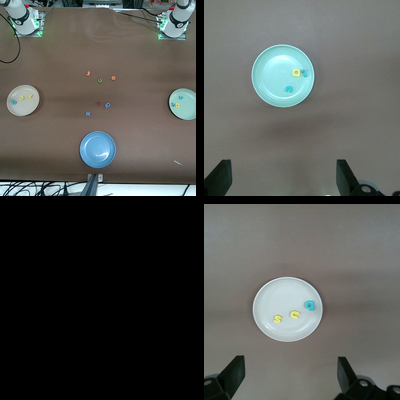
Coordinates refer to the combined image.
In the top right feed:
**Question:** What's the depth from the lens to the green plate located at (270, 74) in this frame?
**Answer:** ~57.2 centimetres

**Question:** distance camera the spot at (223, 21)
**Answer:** ~53.6 centimetres

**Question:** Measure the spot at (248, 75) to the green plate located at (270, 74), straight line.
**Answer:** ~7.2 centimetres

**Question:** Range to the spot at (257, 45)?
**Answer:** ~55.7 centimetres

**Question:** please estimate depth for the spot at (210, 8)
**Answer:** ~52.6 centimetres

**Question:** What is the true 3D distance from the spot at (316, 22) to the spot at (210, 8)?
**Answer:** ~32.8 centimetres

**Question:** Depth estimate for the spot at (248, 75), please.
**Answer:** ~57.6 centimetres

